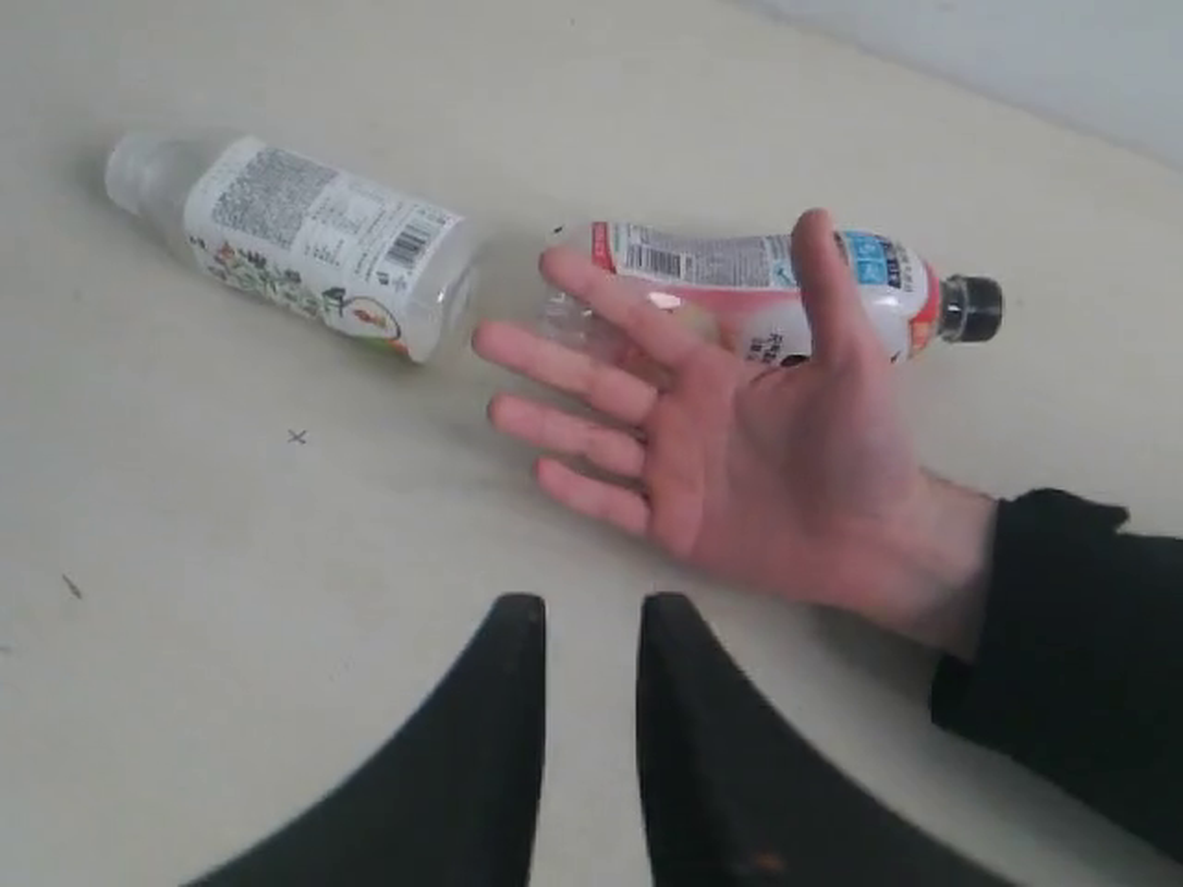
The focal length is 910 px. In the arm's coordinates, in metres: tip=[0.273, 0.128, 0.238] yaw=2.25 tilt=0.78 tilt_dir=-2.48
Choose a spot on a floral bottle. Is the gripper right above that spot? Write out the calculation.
Floral bottle: pixel (324, 241)
Spot straight below the gripper: (562, 761)
Gap right in the picture ≈ -0.106 m
Gap up in the picture ≈ 0.203 m
Picture right, in the arm's axes = (cos(yaw), sin(yaw)) = (cos(2.25), sin(2.25)) = (-0.628, 0.778)
Picture up, in the arm's axes = (-sin(yaw), cos(yaw)) = (-0.778, -0.628)
Move = gap right × picture right + gap up × picture up = -0.106 × (-0.628, 0.778) + 0.203 × (-0.778, -0.628) = (-0.091, -0.210) m
Target = tip + move = (0.273, 0.128) + (-0.091, -0.210) = (0.182, -0.082) m
Length of the move = √((-0.091)² + (-0.210)²) = 0.229 m
Lined up (within 0.02 m)? 0.229 ≥ 0.02, so no
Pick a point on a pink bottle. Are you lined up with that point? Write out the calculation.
Pink bottle: pixel (703, 255)
Spot straight below the gripper: (562, 761)
Gap right in the picture ≈ 0.058 m
Gap up in the picture ≈ 0.205 m
Picture right, in the arm's axes = (cos(yaw), sin(yaw)) = (cos(2.25), sin(2.25)) = (-0.628, 0.778)
Picture up, in the arm's axes = (-sin(yaw), cos(yaw)) = (-0.778, -0.628)
Move = gap right × picture right + gap up × picture up = 0.058 × (-0.628, 0.778) + 0.205 × (-0.778, -0.628) = (-0.196, -0.084) m
Target = tip + move = (0.273, 0.128) + (-0.196, -0.084) = (0.077, 0.044) m
Length of the move = √((-0.196)² + (-0.084)²) = 0.213 m
Lined up (within 0.02 m)? 0.213 ≥ 0.02, so no
